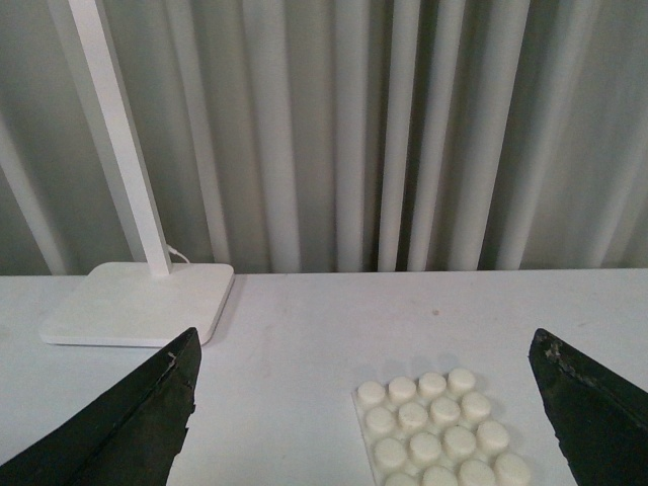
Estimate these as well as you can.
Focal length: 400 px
how far away is point (x=252, y=430) from the camera in this shot
~37.7 centimeters
What's the distance from my viewpoint to point (x=381, y=421)?
~37.9 centimeters
What's the depth to point (x=299, y=102)?
~53.4 centimeters
Let me know the depth of point (x=257, y=100).
~51.9 centimeters
Tell me if point (x=118, y=49) is beyond 120 centimeters from the camera. Answer yes or no.
no
how far away is point (x=187, y=124) from the camera in this shot
~55.1 centimeters
Estimate the camera's range to point (x=375, y=295).
~56.4 centimeters
How far is point (x=252, y=430) from point (x=299, y=102)?
~39.8 centimeters
